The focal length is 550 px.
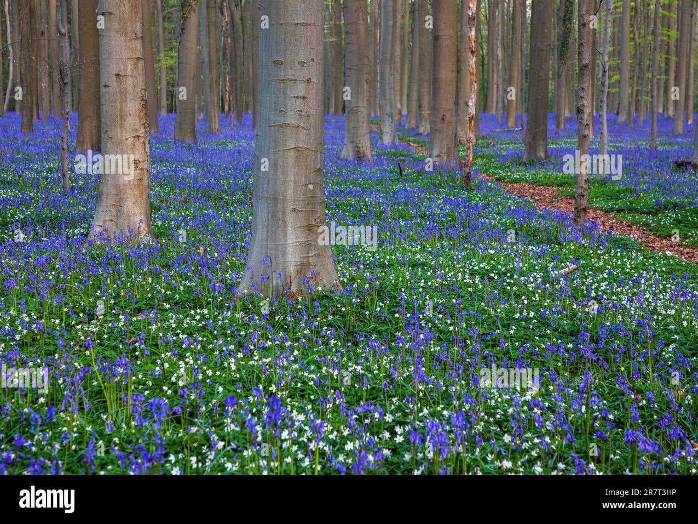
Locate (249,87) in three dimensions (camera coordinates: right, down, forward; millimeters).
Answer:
(-7761, -13603, 43324)

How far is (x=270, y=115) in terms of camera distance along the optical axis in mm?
6470

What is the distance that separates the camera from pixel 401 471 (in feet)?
12.3

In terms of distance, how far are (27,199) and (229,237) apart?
16.6 ft

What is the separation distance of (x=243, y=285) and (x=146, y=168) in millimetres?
3564

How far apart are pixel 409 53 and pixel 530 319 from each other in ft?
190

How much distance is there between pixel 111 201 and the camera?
8771 millimetres

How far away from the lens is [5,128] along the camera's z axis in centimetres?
2463

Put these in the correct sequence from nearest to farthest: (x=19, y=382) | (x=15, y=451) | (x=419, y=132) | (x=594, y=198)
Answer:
(x=15, y=451) → (x=19, y=382) → (x=594, y=198) → (x=419, y=132)

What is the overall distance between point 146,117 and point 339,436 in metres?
6.86

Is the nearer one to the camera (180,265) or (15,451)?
(15,451)

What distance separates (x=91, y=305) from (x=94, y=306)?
5 centimetres

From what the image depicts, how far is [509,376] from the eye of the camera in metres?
5.04

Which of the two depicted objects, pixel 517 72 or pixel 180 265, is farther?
pixel 517 72

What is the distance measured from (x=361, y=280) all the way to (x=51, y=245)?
15.9 ft

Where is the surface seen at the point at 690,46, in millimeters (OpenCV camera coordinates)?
(23878, -15022, 38781)

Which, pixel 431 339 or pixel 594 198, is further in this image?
pixel 594 198

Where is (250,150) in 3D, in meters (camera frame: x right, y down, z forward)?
(-3.76, -4.25, 21.13)

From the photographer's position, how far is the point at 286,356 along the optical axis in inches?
199

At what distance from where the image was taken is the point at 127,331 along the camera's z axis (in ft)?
17.8

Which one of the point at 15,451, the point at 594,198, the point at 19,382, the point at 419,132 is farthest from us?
the point at 419,132

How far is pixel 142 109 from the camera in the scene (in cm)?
889

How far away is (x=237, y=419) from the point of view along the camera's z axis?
4.22 m
